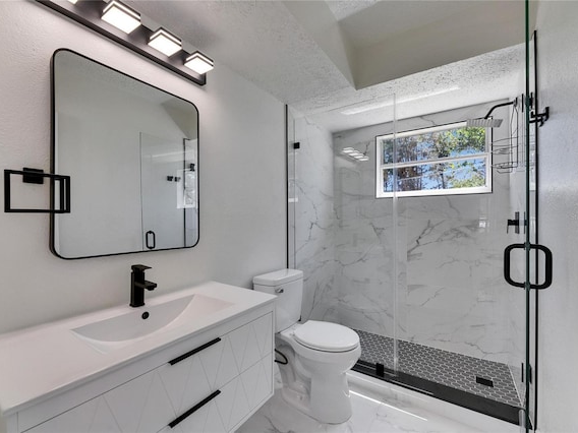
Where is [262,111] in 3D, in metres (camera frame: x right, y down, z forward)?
(-0.21, -0.81, 2.22)

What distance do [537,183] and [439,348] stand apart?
1.84 meters

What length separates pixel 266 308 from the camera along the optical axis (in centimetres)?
141

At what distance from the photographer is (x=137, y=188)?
140cm

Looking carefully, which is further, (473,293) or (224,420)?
(473,293)

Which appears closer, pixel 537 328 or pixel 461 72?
pixel 537 328

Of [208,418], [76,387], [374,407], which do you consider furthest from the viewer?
[374,407]

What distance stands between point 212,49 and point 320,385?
2160mm

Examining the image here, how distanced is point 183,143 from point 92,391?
1.23 metres

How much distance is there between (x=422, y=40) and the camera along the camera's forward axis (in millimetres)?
1979

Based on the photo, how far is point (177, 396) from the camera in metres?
1.00

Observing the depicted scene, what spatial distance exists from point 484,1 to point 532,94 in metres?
0.70

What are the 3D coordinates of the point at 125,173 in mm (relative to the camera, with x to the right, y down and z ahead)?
(-776, -205, 1345)

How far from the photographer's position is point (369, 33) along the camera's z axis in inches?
82.2

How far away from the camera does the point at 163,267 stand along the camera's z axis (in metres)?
1.49

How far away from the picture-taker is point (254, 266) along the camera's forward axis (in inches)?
83.1

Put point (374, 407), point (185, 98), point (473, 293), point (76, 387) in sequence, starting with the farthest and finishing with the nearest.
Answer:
point (473, 293) → point (374, 407) → point (185, 98) → point (76, 387)

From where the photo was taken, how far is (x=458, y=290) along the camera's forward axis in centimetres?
262

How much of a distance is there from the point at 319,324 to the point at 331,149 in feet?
5.88

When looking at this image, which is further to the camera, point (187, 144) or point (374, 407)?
point (374, 407)

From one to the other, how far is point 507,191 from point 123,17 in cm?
290

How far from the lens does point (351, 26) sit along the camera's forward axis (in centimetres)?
203

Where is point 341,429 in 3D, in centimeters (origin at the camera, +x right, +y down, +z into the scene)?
(31, 127, 173)
